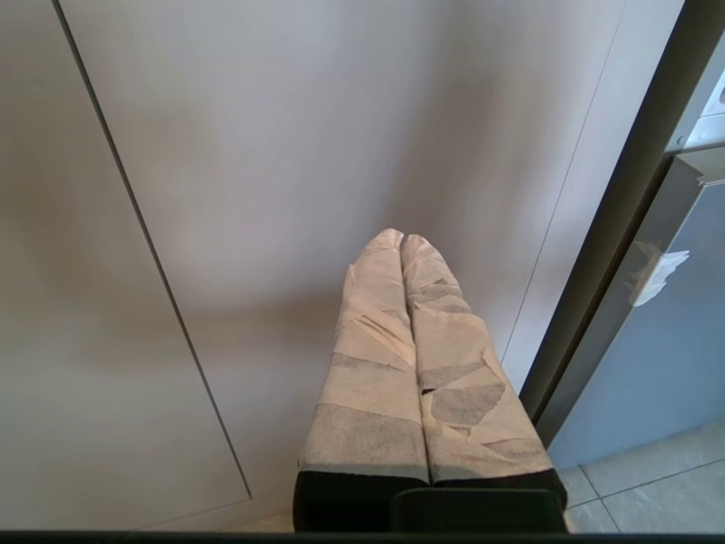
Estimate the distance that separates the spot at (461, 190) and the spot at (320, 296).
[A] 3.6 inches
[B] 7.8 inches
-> B
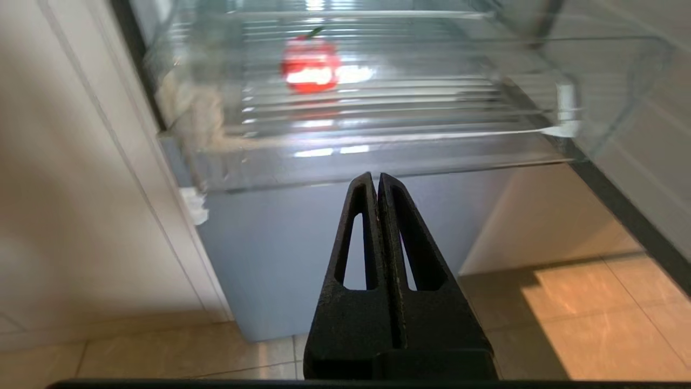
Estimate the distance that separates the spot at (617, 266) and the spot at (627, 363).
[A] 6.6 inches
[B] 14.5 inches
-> B
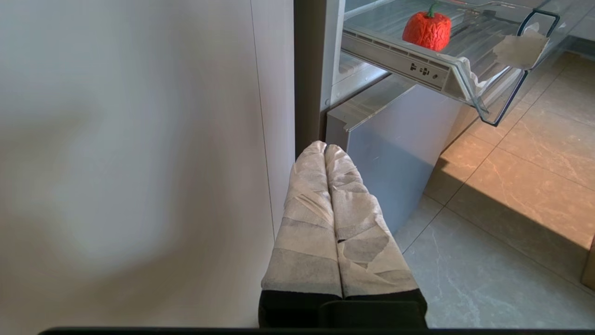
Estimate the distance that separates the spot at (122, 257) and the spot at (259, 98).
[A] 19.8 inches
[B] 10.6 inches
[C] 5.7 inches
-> B
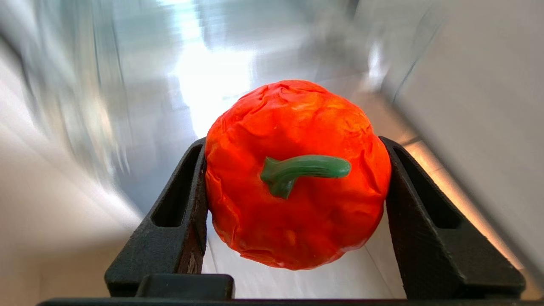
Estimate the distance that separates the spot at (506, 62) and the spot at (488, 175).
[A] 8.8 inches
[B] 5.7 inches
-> B
